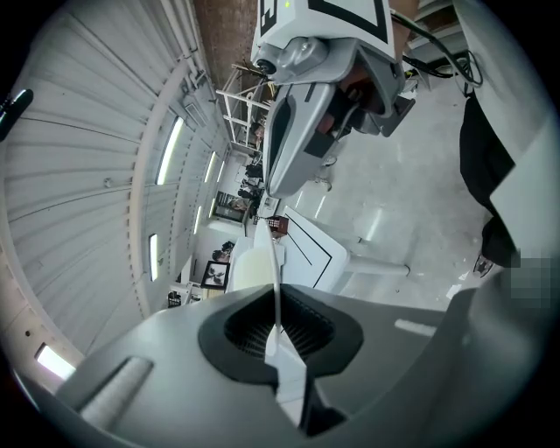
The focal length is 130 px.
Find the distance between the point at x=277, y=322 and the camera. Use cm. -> 9.2 cm
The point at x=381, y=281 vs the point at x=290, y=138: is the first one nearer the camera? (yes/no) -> No
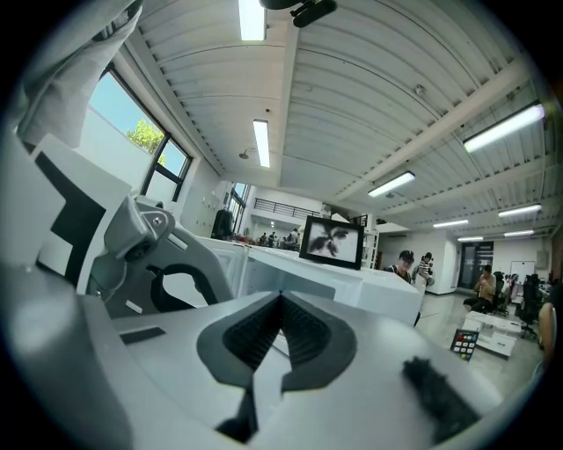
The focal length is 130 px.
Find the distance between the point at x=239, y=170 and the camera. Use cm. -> 358.6 cm
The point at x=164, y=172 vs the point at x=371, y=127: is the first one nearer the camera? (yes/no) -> No
